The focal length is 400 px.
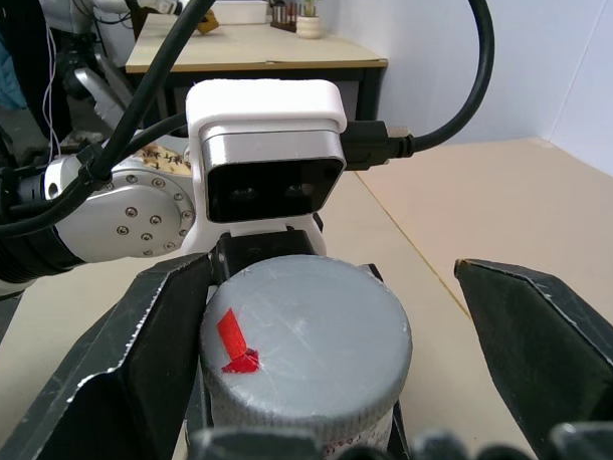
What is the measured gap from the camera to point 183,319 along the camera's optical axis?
0.076 meters

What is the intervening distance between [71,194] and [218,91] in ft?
0.239

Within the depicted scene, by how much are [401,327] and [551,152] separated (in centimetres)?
78.9

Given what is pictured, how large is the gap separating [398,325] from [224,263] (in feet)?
0.217

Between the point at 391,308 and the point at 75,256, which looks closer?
the point at 391,308

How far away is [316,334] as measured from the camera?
3.35 inches

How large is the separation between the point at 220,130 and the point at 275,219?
4.5 cm

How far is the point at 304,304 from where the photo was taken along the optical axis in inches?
3.63

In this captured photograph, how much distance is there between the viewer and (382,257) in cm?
42.8

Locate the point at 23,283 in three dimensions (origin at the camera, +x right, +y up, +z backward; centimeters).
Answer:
(-16.0, -3.1, -22.2)

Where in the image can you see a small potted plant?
[308, 15]

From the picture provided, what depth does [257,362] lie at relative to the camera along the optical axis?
3.13 inches

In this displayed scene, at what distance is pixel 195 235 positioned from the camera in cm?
16.1

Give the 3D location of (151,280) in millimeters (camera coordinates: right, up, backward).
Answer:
(-28, -9, -72)

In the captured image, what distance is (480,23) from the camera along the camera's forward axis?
0.130 metres

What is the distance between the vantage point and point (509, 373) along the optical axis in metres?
0.079

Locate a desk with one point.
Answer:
(260, 51)

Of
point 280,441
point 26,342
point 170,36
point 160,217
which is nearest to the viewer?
point 280,441

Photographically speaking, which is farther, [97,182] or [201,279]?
[97,182]
